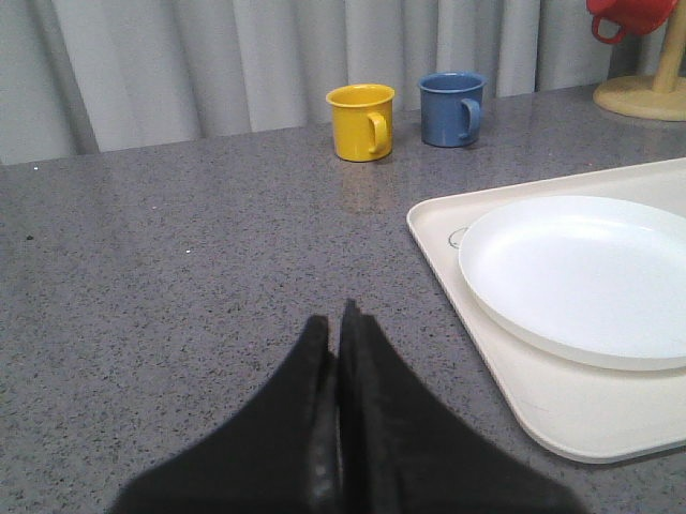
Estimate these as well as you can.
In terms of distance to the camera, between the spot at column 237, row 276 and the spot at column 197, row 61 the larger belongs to the spot at column 197, row 61.
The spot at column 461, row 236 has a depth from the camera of 17.4 inches.
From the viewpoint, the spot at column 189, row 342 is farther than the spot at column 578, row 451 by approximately 4.0 inches.
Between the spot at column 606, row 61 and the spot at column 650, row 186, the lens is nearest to the spot at column 650, row 186.
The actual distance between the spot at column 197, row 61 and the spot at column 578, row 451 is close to 24.0 inches.
